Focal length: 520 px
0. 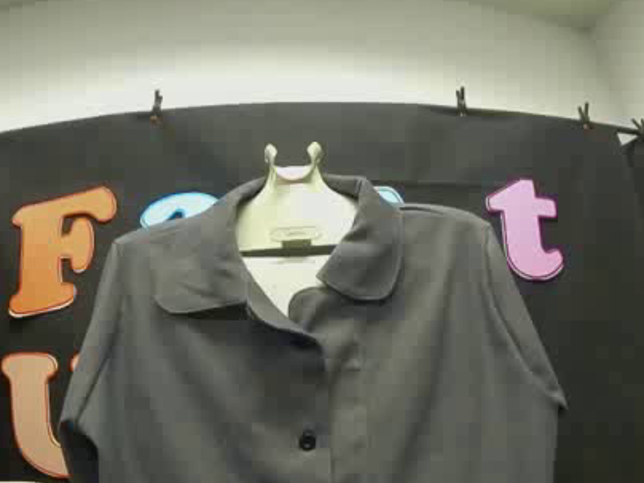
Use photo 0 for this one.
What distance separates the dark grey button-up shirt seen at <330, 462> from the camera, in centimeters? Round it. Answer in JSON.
{"result_cm": 41}
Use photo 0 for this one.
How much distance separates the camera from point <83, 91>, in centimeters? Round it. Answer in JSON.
{"result_cm": 156}
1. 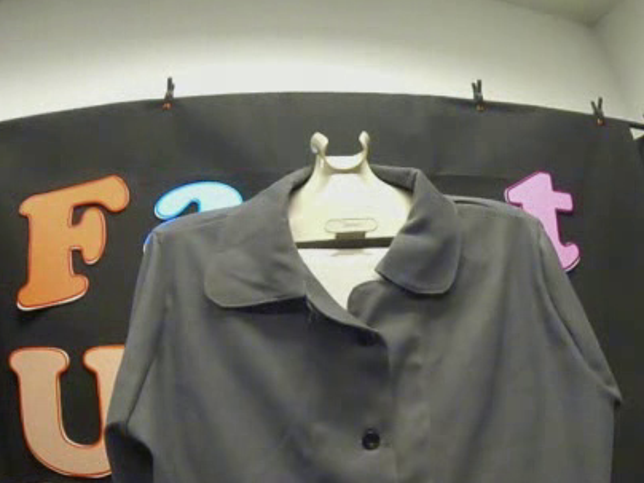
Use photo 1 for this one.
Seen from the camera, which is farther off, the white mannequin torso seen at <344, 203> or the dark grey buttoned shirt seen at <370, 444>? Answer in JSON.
{"result": "white mannequin torso"}
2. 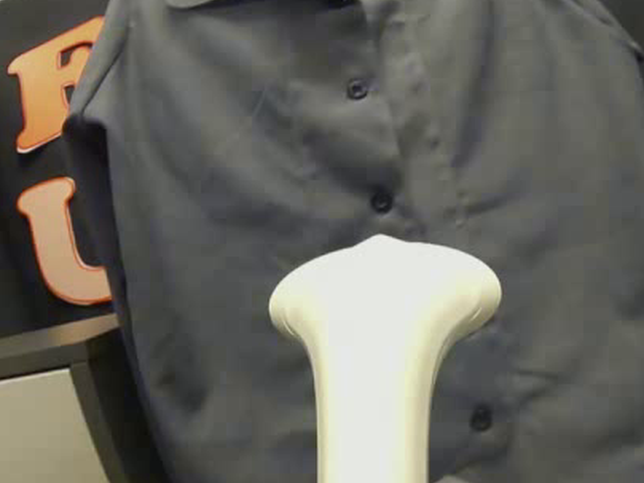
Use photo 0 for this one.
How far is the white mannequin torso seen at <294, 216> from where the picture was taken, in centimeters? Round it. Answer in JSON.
{"result_cm": 57}
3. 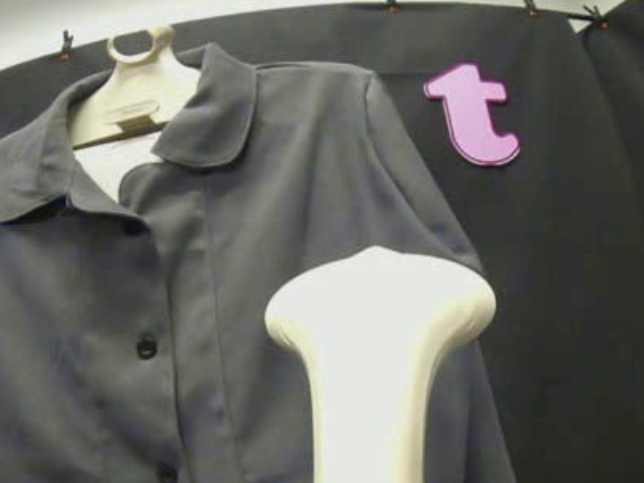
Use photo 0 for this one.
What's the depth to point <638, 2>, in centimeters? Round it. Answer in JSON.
{"result_cm": 183}
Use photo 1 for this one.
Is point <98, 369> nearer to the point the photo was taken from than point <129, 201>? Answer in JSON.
{"result": true}
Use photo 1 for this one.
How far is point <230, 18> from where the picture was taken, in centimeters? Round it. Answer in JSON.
{"result_cm": 174}
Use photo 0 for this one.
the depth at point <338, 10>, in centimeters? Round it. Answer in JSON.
{"result_cm": 194}
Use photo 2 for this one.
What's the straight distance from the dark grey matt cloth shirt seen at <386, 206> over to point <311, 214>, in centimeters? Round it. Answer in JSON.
{"result_cm": 5}
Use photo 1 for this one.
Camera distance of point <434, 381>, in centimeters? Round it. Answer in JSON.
{"result_cm": 44}
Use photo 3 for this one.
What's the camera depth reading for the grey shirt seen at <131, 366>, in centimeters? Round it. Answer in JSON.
{"result_cm": 35}
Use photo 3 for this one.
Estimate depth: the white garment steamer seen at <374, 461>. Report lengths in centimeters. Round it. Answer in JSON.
{"result_cm": 13}
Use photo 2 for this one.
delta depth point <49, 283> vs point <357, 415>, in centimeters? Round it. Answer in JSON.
{"result_cm": 99}
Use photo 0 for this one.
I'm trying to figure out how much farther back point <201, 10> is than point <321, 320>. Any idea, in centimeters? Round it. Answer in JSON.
{"result_cm": 136}
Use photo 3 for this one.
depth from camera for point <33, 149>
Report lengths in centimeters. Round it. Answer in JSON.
{"result_cm": 42}
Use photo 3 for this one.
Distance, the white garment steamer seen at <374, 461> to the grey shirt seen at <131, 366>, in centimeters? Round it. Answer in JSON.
{"result_cm": 27}
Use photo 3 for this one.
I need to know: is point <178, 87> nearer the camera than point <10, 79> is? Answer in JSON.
{"result": true}
